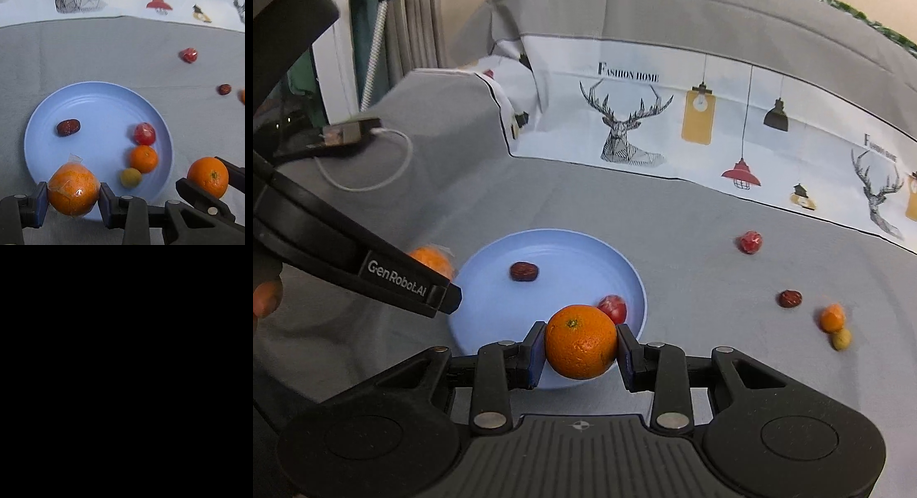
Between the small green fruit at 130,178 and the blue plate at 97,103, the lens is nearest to the small green fruit.
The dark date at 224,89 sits 40.4 cm from the camera.
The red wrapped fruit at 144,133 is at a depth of 29.2 cm.
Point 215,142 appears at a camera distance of 34.5 cm.
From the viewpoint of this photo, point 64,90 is 29.9 cm away.
